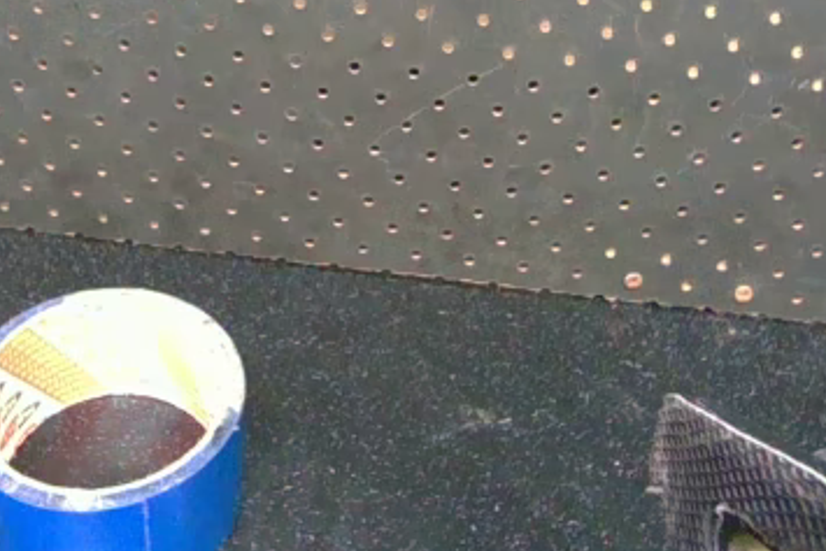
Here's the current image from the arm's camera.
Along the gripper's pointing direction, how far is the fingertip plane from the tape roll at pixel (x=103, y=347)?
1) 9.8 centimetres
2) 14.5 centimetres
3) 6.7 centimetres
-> 2
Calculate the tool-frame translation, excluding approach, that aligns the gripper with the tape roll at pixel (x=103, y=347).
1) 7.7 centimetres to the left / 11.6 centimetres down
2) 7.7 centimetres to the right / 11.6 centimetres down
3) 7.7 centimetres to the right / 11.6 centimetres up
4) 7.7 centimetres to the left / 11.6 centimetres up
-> 1
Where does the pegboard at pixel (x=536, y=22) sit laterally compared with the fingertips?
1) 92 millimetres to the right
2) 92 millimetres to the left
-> 1
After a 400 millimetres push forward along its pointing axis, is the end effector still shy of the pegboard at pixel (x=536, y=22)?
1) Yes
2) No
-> 2
